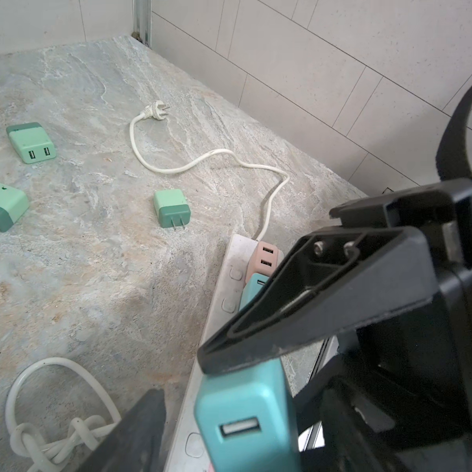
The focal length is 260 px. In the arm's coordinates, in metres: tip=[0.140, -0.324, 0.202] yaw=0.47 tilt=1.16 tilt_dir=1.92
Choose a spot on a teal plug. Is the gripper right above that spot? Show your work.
Teal plug: pixel (30, 140)
Spot straight below the gripper: (241, 404)
Offset right in the picture ≈ -0.249 m
Offset up in the picture ≈ 0.315 m
Picture right, in the arm's axes = (cos(yaw), sin(yaw)) = (cos(0.47), sin(0.47)) = (0.892, 0.453)
Picture up, in the arm's axes = (-sin(yaw), cos(yaw)) = (-0.453, 0.892)
Move = offset right * picture right + offset up * picture up = -0.249 * (0.892, 0.453) + 0.315 * (-0.453, 0.892) = (-0.365, 0.168) m
New position = tip + move = (0.140, -0.324) + (-0.365, 0.168) = (-0.225, -0.156) m
Length of the move = sqrt((-0.365)^2 + 0.168^2) = 0.402 m
Lined up (within 0.02 m)? 0.402 >= 0.02, so no
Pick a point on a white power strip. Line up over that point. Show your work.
White power strip: pixel (187, 456)
Spot straight below the gripper: (241, 404)
Offset right in the picture ≈ 0.003 m
Offset up in the picture ≈ -0.005 m
Picture right, in the arm's axes = (cos(yaw), sin(yaw)) = (cos(0.47), sin(0.47)) = (0.892, 0.453)
Picture up, in the arm's axes = (-sin(yaw), cos(yaw)) = (-0.453, 0.892)
Move = offset right * picture right + offset up * picture up = 0.003 * (0.892, 0.453) + (-0.005) * (-0.453, 0.892) = (0.005, -0.003) m
New position = tip + move = (0.140, -0.324) + (0.005, -0.003) = (0.145, -0.327) m
Length of the move = sqrt(0.005^2 + (-0.003)^2) = 0.006 m
Lined up to begin with (within 0.02 m)? 0.006 < 0.02, so yes
